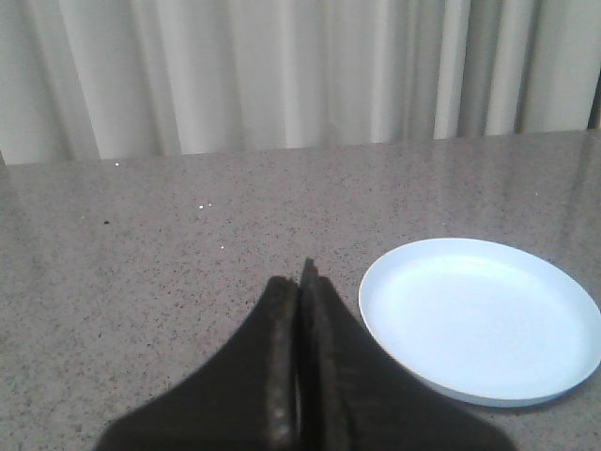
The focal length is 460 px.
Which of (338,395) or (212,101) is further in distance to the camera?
(212,101)

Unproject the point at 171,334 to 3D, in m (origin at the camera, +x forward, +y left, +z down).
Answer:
(0.390, 0.110, 0.109)

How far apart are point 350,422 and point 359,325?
0.03 meters

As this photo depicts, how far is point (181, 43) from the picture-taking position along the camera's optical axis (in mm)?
676

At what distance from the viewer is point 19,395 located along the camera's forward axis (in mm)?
344

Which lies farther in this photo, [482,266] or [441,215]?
[441,215]

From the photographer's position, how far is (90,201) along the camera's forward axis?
0.62 meters

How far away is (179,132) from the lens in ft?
2.46

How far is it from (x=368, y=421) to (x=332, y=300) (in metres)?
0.04

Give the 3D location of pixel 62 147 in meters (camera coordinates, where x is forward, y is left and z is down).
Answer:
(0.767, 0.395, -0.094)

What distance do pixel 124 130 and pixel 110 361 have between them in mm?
467

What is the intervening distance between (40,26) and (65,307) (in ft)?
1.52

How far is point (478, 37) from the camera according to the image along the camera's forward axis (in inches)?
27.67

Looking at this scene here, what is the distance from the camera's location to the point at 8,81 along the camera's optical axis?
0.69 metres

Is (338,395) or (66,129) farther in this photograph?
(66,129)

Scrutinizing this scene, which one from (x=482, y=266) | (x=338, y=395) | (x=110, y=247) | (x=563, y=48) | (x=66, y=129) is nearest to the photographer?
(x=338, y=395)

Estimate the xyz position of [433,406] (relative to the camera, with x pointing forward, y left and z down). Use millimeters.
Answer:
(66, -19, 29)

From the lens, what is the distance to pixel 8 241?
1.777 feet

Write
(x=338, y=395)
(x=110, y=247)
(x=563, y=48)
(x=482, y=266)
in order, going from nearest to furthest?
1. (x=338, y=395)
2. (x=482, y=266)
3. (x=110, y=247)
4. (x=563, y=48)

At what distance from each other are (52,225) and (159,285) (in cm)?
21.2

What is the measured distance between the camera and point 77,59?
67.8 centimetres

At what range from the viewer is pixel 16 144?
28.90 inches

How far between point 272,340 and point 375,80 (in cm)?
67.8
